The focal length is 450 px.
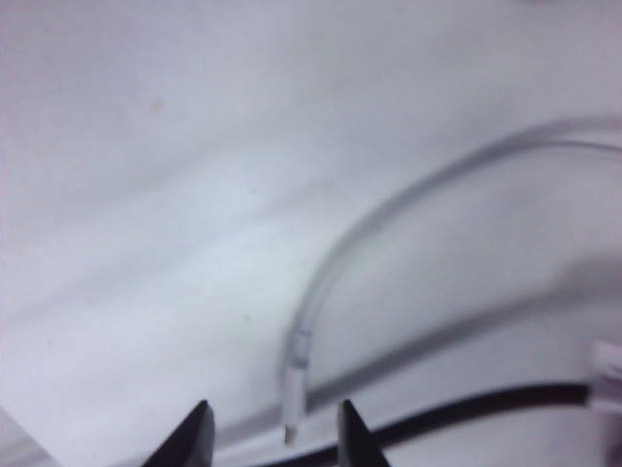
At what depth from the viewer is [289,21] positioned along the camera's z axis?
0.390ft

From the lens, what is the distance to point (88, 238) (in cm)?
12.8

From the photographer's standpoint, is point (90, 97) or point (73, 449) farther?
point (73, 449)

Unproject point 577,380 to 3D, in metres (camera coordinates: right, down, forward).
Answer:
(0.100, 0.055, 0.169)

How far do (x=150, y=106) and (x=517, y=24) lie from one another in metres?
0.105

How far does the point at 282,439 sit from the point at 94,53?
0.133 m

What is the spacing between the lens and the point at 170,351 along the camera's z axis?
14.2 cm

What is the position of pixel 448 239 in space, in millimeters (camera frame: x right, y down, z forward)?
(44, 2, 144)

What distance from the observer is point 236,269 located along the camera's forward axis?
137 mm

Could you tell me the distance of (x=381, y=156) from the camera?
0.436 ft

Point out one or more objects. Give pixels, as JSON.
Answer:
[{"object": "Type-C charging cable", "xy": [332, 273]}]

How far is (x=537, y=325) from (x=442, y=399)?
4.3cm

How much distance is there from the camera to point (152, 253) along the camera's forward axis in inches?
5.19

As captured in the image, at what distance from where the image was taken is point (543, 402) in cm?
16.8

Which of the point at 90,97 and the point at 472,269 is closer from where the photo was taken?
the point at 90,97

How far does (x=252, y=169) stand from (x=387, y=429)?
4.06 inches

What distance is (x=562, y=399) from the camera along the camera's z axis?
6.70 inches
